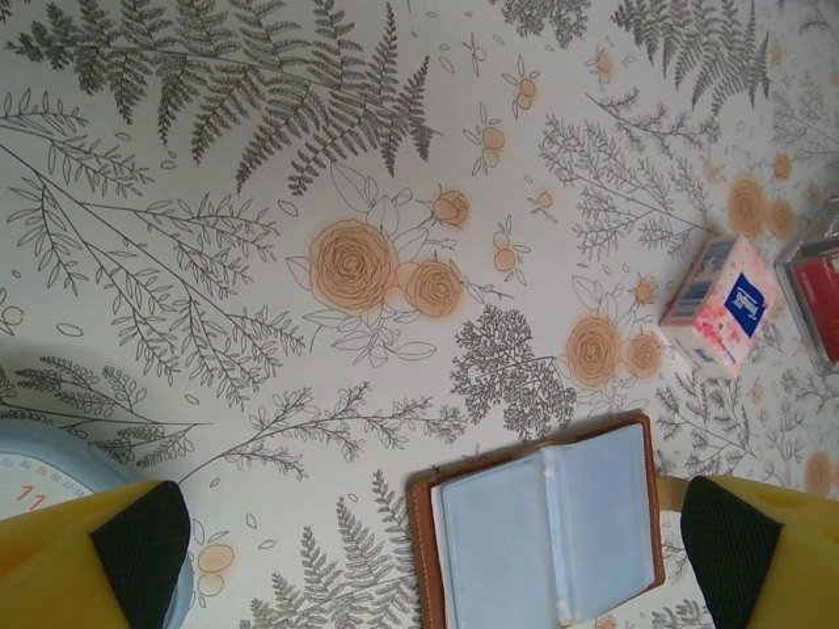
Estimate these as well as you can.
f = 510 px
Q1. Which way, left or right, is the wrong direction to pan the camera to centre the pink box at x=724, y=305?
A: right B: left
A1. B

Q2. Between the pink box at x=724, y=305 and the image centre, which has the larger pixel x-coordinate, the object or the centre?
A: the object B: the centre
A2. A

